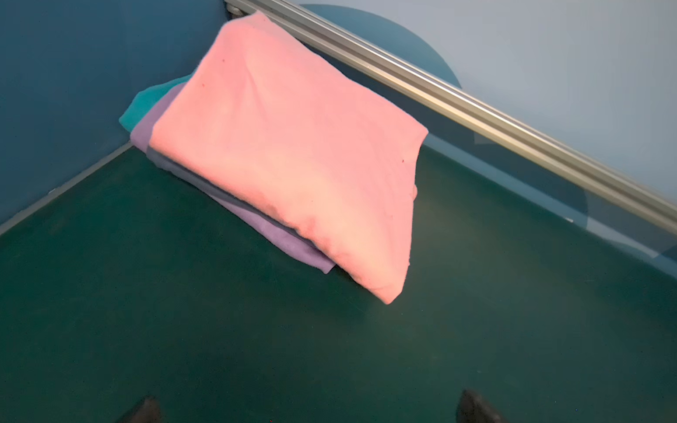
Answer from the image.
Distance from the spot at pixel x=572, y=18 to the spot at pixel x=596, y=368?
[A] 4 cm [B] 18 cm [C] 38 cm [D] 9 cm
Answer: C
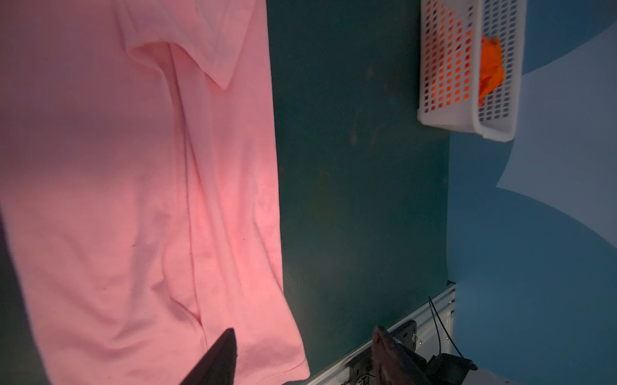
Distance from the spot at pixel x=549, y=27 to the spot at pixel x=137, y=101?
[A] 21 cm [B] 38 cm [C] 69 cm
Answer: C
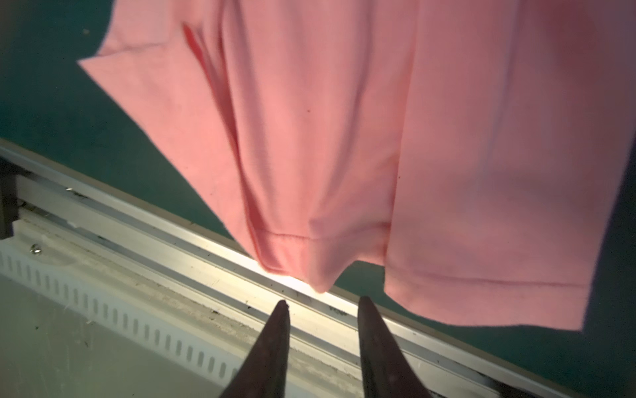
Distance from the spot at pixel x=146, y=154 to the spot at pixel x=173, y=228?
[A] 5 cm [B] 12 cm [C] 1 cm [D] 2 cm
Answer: A
